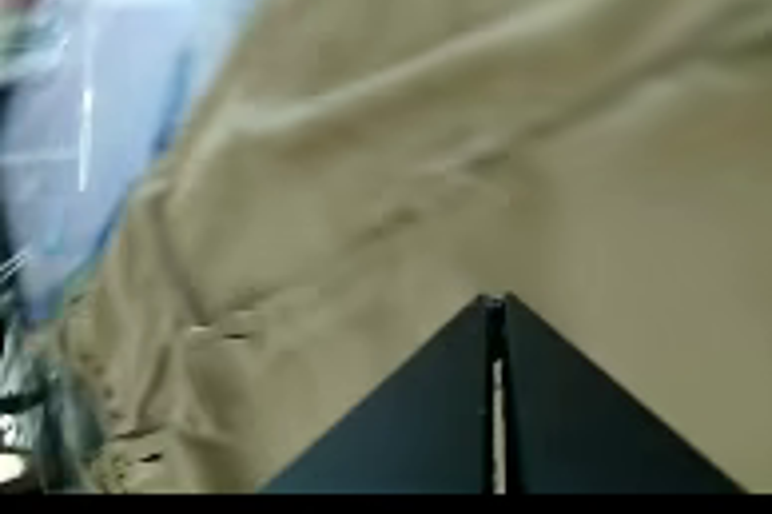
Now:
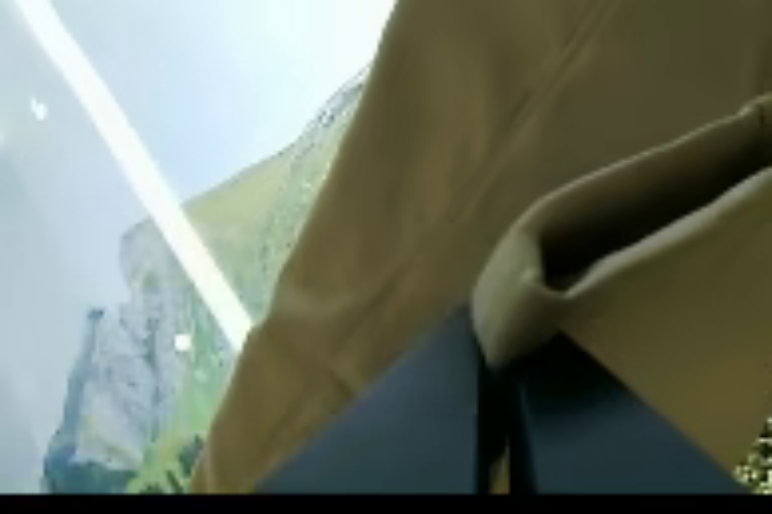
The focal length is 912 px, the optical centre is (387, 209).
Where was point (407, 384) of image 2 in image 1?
on the gripper
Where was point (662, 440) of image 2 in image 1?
on the gripper
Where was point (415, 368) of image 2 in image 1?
on the gripper
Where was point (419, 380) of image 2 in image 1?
on the gripper
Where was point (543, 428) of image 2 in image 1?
on the gripper
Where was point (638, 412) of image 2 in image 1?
on the gripper
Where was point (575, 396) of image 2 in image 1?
on the gripper
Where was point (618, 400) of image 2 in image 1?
on the gripper
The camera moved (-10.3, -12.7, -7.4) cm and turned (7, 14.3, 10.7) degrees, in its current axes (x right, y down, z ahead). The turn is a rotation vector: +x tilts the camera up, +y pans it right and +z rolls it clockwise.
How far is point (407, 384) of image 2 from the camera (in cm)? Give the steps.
Same point in image 1: it moves with the camera, so can't triangulate
Depth by eye ≈ 12.5 cm
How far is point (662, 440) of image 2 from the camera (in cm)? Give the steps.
Same point in image 1: it moves with the camera, so can't triangulate
Depth by eye ≈ 10.9 cm
